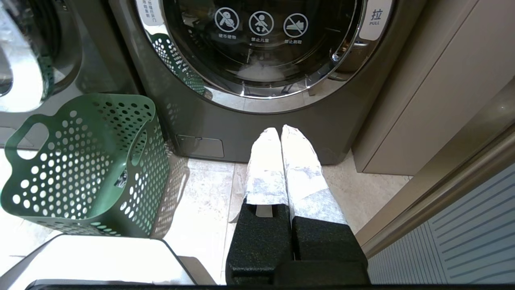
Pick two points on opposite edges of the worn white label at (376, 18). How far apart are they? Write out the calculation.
True size ≈ 4.9 cm
Edges: (364, 16), (386, 21)
Size in the image = sqrt((386 - 364)^2 + (21 - 16)^2) = 23 px
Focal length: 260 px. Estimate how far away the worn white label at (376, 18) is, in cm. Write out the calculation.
Depth = focal length * true size / size in the image = 260 * 4.9 / 23 = 55.4 cm
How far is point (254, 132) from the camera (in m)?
0.847
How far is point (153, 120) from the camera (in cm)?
73.1
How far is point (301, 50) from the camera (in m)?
0.612
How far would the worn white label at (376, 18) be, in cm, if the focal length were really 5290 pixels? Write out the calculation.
Depth = focal length * true size / size in the image = 5290 * 4.9 / 23 = 1127.0 cm
